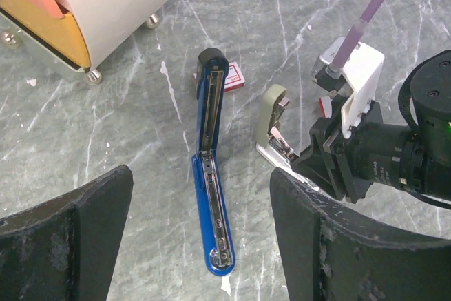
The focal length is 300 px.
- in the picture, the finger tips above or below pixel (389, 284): Above.
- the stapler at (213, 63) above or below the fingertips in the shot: Above.
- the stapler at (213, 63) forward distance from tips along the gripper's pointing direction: 15 cm.
